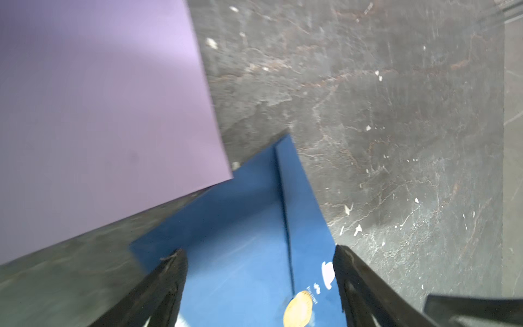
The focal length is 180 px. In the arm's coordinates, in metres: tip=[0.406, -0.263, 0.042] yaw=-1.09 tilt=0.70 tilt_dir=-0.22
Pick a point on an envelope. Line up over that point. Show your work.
Envelope: at (253, 235)
Going straight down, the gripper lands at: (243, 242)
Error right in the picture ≈ 0.006 m
Error up in the picture ≈ 0.003 m
Picture right, in the arm's axes = (cos(yaw), sin(yaw)) = (cos(-1.09), sin(-1.09)) = (0.462, -0.887)
Picture up, in the arm's axes = (-sin(yaw), cos(yaw)) = (0.887, 0.462)
Move = error right × picture right + error up × picture up = 0.006 × (0.462, -0.887) + 0.003 × (0.887, 0.462) = (0.005, -0.004) m
Target = tip + move = (0.406, -0.263) + (0.005, -0.004) = (0.411, -0.267) m
Distance to move = √(0.005² + (-0.004)²) = 0.006 m
Lined up to begin with (within 0.02 m)? 0.006 < 0.02, so yes
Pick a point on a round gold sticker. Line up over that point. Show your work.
Round gold sticker: at (298, 311)
Going straight down, the gripper lands at: (243, 242)
Error right in the picture ≈ 0.045 m
Error up in the picture ≈ -0.056 m
Picture right, in the arm's axes = (cos(yaw), sin(yaw)) = (cos(-1.09), sin(-1.09)) = (0.462, -0.887)
Picture up, in the arm's axes = (-sin(yaw), cos(yaw)) = (0.887, 0.462)
Move = error right × picture right + error up × picture up = 0.045 × (0.462, -0.887) + (-0.056) × (0.887, 0.462) = (-0.029, -0.066) m
Target = tip + move = (0.406, -0.263) + (-0.029, -0.066) = (0.377, -0.329) m
Distance to move = √((-0.029)² + (-0.066)²) = 0.072 m
Lined up to begin with (within 0.02 m)? 0.072 ≥ 0.02, so no
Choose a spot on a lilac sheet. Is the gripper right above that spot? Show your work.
Lilac sheet: at (111, 142)
Going straight down, the gripper lands at: (243, 242)
Error right in the picture ≈ -0.068 m
Error up in the picture ≈ 0.056 m
Picture right, in the arm's axes = (cos(yaw), sin(yaw)) = (cos(-1.09), sin(-1.09)) = (0.462, -0.887)
Picture up, in the arm's axes = (-sin(yaw), cos(yaw)) = (0.887, 0.462)
Move = error right × picture right + error up × picture up = -0.068 × (0.462, -0.887) + 0.056 × (0.887, 0.462) = (0.018, 0.086) m
Target = tip + move = (0.406, -0.263) + (0.018, 0.086) = (0.424, -0.177) m
Distance to move = √(0.018² + 0.086²) = 0.088 m
Lined up (within 0.02 m)? 0.088 ≥ 0.02, so no
